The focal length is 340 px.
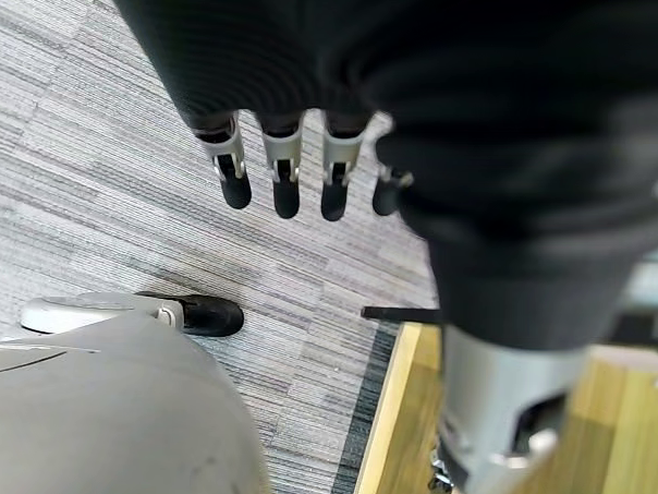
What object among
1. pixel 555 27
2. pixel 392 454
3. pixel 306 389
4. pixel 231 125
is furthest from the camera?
pixel 306 389

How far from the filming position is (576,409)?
0.430 metres

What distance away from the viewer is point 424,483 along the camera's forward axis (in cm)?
50.4

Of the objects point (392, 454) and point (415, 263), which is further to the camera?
point (415, 263)

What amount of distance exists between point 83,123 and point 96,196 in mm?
108

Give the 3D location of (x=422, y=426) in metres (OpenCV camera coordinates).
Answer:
(0.146, 0.282, 0.514)

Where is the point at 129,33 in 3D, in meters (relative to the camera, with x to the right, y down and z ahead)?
(-0.307, -0.328, 0.555)

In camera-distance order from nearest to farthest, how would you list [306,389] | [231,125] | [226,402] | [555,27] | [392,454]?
[555,27] → [231,125] → [226,402] → [392,454] → [306,389]

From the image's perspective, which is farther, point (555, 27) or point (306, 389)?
point (306, 389)

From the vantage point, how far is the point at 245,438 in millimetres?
133

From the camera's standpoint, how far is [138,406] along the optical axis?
11.6cm

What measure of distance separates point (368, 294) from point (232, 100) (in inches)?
22.17

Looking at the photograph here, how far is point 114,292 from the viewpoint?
50.1cm

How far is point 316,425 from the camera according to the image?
0.569m

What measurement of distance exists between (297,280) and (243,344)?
0.447 ft

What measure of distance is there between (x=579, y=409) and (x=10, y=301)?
2.563 ft

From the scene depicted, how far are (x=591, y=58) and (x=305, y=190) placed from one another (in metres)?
0.581

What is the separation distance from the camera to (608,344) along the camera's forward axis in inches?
10.18

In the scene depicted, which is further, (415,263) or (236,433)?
(415,263)

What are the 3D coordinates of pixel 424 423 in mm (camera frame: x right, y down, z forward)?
(150, 277, 515)

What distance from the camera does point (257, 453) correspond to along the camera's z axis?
13.9 cm

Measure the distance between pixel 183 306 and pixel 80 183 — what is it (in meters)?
0.238

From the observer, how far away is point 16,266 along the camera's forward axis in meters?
0.481
